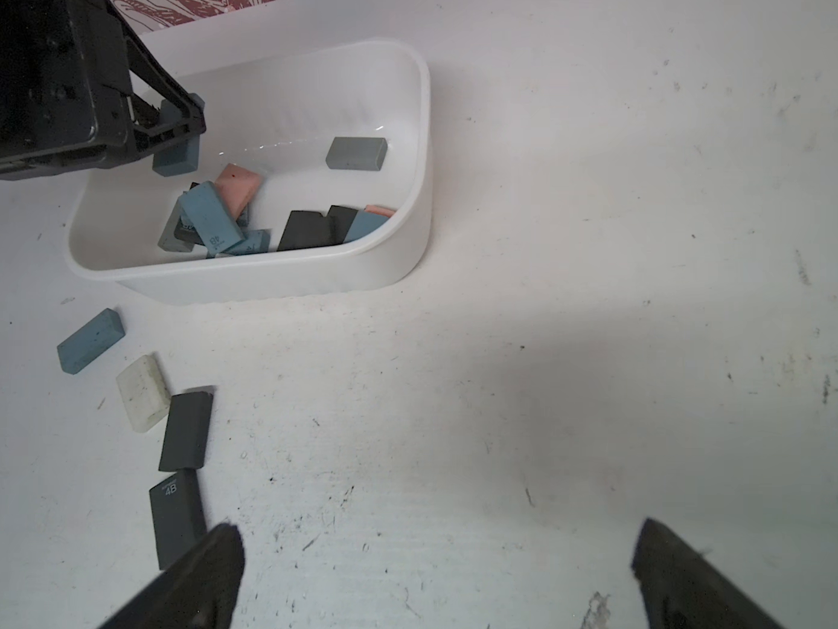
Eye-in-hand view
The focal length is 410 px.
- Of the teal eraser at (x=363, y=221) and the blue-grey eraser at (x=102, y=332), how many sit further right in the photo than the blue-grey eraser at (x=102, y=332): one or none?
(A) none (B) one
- (B) one
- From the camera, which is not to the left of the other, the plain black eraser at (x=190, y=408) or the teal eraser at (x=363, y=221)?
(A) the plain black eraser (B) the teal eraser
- (B) the teal eraser
